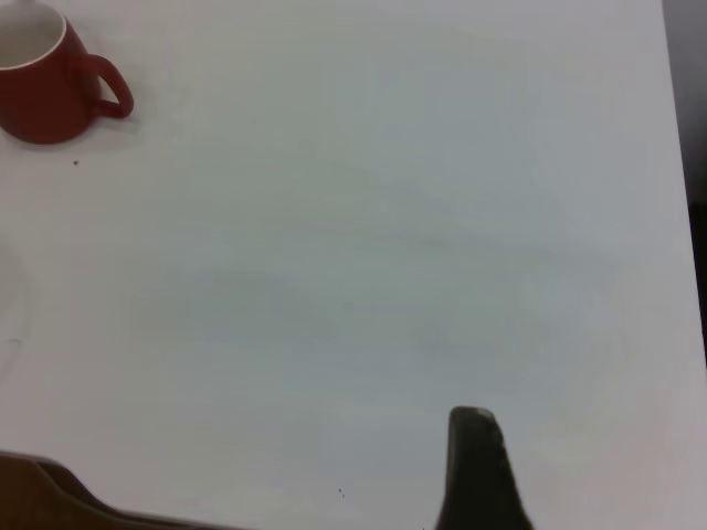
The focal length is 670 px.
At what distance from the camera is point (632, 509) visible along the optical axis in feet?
1.48

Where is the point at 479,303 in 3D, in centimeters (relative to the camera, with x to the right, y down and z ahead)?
(10.2, 2.5, 51.9)

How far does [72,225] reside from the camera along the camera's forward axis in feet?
1.78

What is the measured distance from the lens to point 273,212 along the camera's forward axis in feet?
1.81

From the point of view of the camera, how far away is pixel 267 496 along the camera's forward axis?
45.1cm

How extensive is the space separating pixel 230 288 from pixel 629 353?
30.4 centimetres

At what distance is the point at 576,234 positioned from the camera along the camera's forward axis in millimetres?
548

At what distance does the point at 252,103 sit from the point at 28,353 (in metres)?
0.28

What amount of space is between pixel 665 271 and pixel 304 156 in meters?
0.31

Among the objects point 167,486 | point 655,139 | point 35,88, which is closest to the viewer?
point 167,486

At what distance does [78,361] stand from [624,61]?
0.55 meters

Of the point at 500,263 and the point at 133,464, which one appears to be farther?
the point at 500,263

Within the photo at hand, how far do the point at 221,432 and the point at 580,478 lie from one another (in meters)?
0.25

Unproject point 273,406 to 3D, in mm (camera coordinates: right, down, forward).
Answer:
(-53, 97, 479)

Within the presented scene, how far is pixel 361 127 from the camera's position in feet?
1.95

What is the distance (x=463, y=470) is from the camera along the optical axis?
0.328 feet

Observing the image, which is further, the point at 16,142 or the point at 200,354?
the point at 16,142

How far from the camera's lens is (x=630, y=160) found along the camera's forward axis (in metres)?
0.58

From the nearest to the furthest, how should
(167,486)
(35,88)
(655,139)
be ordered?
(167,486), (35,88), (655,139)

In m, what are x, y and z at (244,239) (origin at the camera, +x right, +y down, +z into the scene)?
(-0.083, -0.026, 0.541)

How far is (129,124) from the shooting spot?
59.1 centimetres

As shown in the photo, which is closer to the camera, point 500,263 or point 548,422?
point 548,422

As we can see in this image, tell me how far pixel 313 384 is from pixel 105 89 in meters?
0.32
